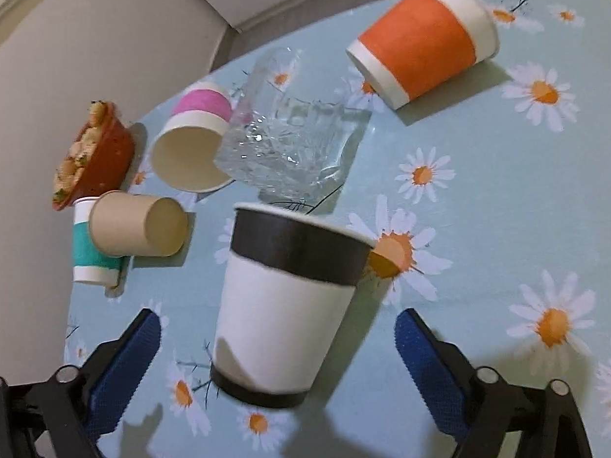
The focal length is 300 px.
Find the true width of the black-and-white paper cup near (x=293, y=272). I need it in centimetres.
5.7 centimetres.
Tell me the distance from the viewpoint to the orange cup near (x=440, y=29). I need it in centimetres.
12.4 centimetres.
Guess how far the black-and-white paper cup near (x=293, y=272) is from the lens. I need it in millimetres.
119 millimetres.
